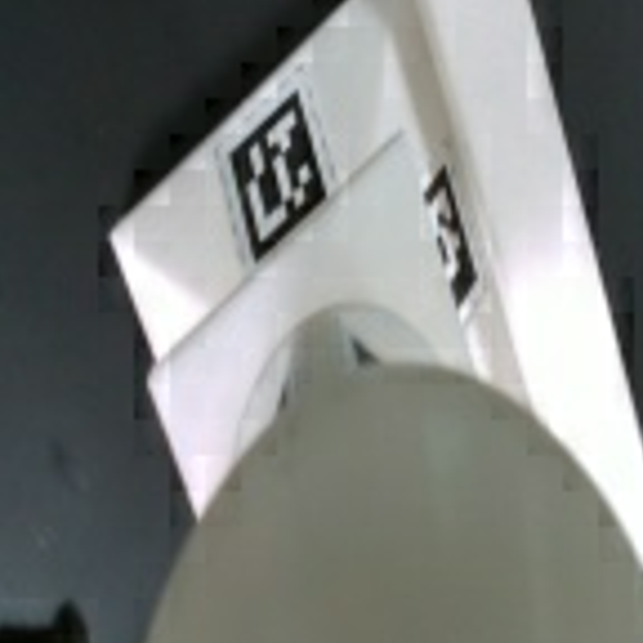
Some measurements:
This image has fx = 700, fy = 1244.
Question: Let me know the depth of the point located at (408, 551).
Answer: 0.071 meters.

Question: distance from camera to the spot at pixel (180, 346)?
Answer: The depth is 0.140 meters.

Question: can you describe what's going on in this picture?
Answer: a big rounded greyish object fills the bottom of the view, right up close to the camera. behind it is a white angular structure with black and white square markers stuck on it. the surface around it all is dark and mostly bare.

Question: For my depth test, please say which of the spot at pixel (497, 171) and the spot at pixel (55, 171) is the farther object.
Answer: The spot at pixel (55, 171), by depth.

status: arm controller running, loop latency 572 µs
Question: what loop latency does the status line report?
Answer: 572 µs

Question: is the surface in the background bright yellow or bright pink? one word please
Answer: dark

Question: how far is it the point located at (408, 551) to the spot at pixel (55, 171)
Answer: About 0.150 meters apart.

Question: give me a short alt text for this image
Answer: rounded grey object by a white structure with markers

